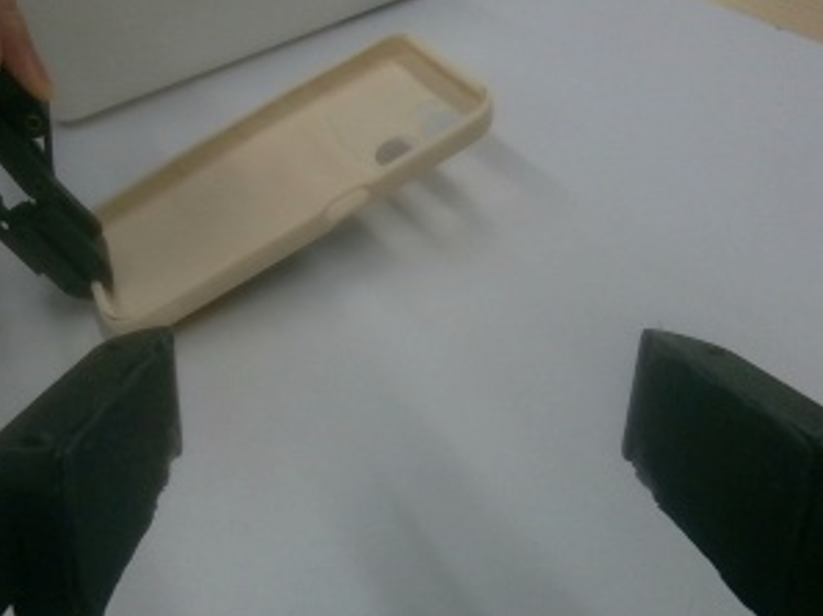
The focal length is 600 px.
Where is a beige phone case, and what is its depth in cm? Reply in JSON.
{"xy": [269, 183], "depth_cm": 25.8}
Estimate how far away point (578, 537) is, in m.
0.171
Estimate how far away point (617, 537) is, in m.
0.170
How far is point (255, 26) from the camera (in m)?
0.342
